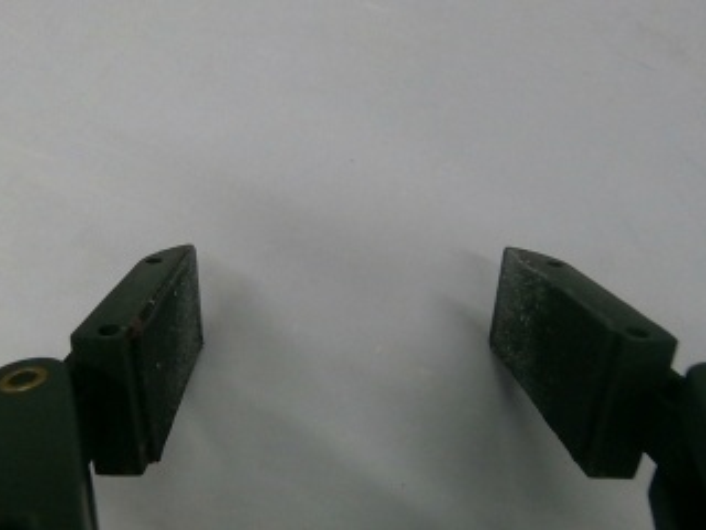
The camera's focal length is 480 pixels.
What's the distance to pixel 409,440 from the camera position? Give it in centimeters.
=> 9.8 cm
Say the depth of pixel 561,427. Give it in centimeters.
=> 7.7 cm
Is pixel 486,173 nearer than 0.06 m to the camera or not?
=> No
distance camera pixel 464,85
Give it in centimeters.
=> 14.7 cm
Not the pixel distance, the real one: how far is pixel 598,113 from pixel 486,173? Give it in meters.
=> 0.043 m
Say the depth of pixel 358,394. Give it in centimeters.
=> 10.1 cm
